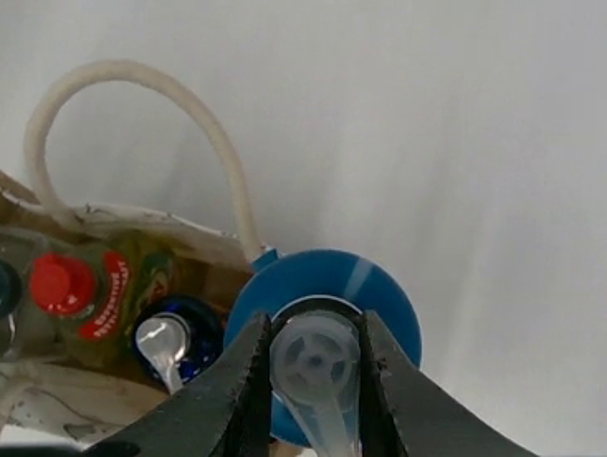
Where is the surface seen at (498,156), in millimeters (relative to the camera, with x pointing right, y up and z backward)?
(163, 60, -534)

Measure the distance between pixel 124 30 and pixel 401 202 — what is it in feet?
0.918

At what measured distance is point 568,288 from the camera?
513 millimetres

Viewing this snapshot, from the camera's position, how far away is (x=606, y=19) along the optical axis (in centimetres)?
55.2

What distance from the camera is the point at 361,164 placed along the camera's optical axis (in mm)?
537

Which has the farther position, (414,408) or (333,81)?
(333,81)

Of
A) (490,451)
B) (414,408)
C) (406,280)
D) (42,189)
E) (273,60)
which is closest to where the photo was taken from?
(490,451)

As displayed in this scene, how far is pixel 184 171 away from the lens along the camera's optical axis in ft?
1.776

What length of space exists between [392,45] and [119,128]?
0.242m

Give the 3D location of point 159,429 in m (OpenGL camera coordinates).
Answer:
(-0.016, -0.023, -0.074)

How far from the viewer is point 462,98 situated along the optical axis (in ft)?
1.785

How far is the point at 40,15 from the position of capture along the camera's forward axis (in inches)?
22.42

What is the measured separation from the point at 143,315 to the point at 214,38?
277mm

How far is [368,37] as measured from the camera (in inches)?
21.90

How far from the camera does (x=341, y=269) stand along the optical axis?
173 mm

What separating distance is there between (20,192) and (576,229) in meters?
0.414

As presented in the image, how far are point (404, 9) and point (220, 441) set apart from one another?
537 millimetres

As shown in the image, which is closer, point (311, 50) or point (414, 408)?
point (414, 408)

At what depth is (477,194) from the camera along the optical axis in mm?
530

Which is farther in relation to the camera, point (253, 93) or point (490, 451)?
point (253, 93)

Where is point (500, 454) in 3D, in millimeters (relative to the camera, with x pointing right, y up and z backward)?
(21, -24, -68)

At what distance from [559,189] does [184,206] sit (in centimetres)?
31.0

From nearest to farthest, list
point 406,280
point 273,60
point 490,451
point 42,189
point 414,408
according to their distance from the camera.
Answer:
point 490,451 < point 414,408 < point 42,189 < point 406,280 < point 273,60
